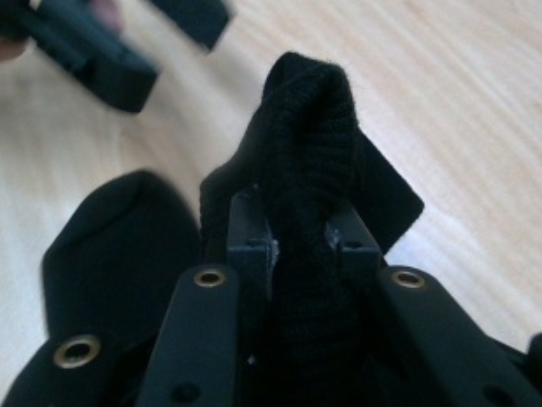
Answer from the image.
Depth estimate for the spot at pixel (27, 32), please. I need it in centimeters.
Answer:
12.5
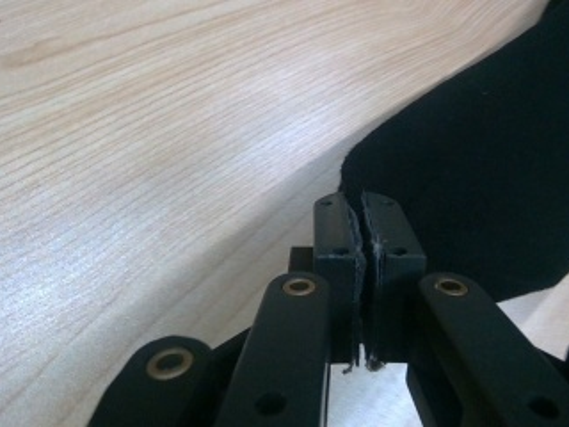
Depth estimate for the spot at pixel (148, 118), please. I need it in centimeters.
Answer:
14.6
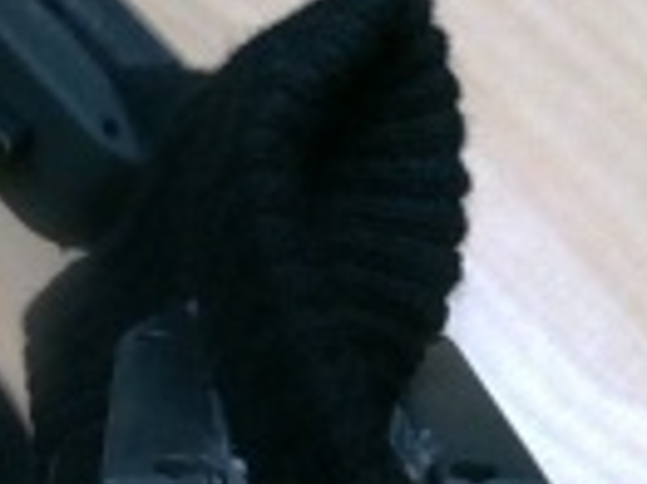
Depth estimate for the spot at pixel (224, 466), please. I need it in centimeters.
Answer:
7.9
